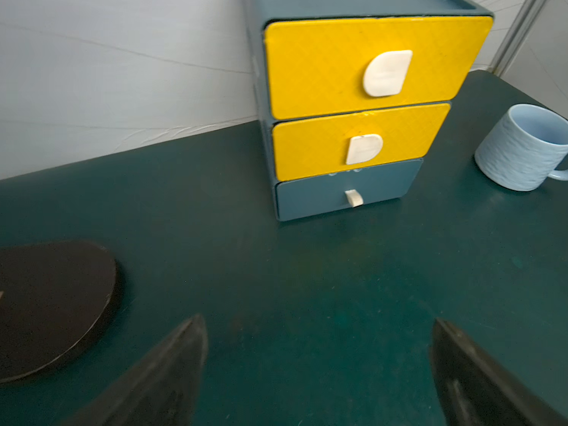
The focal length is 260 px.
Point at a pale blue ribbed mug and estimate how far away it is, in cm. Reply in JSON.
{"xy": [531, 139], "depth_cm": 34.1}
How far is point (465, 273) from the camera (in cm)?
30.8
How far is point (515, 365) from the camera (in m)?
0.252
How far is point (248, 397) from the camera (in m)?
0.224
